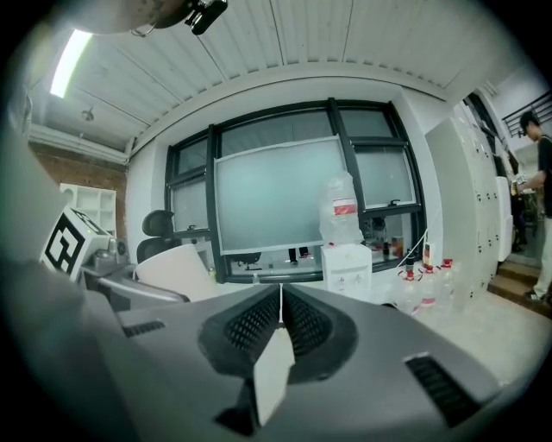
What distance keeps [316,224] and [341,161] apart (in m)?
0.777

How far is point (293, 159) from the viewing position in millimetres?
1399

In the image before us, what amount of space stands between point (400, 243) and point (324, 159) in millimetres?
1505

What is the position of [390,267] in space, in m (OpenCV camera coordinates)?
(1.244, 0.536, 1.172)

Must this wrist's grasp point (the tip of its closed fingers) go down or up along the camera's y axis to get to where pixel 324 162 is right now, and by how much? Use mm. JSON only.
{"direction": "up", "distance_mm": 691}

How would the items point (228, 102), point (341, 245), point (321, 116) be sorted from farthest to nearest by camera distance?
point (321, 116)
point (228, 102)
point (341, 245)

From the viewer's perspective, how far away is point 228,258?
63.04 inches

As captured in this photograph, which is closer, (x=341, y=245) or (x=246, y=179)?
(x=341, y=245)

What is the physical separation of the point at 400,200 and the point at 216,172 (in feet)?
7.448

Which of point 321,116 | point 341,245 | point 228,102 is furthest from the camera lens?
point 321,116

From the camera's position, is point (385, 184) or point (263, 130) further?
point (263, 130)

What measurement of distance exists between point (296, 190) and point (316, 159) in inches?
16.93

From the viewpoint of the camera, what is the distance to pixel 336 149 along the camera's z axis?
132.1 centimetres

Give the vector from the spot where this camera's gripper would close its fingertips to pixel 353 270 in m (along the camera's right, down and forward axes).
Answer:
(0.460, 0.263, 0.616)

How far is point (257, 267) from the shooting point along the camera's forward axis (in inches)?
62.42

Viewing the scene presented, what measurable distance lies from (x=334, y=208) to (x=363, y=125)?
1489 mm

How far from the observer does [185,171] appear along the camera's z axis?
1.751 meters

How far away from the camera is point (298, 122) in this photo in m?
1.464

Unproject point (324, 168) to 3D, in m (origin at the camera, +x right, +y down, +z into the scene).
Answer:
(0.490, -0.565, 1.348)

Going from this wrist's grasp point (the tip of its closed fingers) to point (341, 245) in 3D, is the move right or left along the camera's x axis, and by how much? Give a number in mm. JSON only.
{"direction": "right", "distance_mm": 402}

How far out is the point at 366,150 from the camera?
1251mm

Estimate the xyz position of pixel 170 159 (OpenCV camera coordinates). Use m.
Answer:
(-1.838, -1.014, 1.682)

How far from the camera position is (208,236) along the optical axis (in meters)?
1.506

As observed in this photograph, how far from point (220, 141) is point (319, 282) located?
2.233 metres

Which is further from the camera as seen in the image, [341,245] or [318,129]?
[318,129]

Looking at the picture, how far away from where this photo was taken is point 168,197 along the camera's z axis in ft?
5.353

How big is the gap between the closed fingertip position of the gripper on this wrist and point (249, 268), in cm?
164.7
